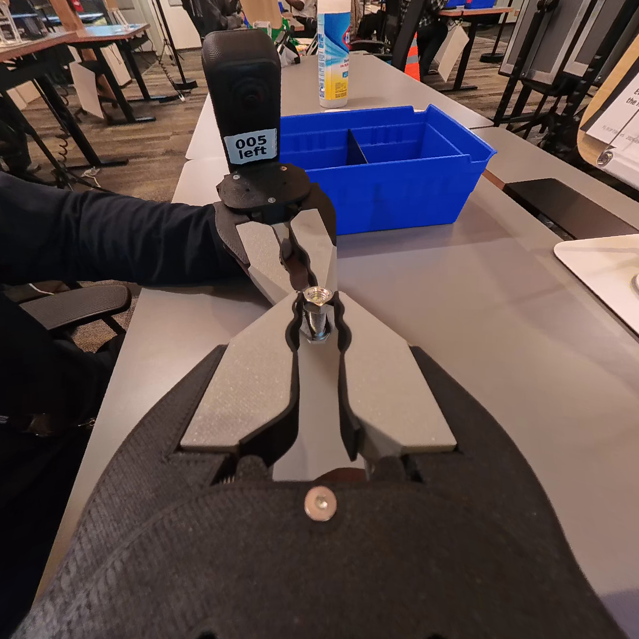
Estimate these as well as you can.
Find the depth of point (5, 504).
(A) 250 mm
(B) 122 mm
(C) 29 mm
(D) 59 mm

(A)

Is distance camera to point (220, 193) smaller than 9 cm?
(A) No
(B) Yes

(A)

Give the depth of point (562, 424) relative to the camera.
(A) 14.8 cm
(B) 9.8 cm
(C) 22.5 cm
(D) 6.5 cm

(C)

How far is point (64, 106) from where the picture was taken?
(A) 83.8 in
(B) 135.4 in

(A)

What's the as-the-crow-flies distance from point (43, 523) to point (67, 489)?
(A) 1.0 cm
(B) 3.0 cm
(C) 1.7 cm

(B)

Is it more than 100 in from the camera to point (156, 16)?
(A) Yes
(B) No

(A)

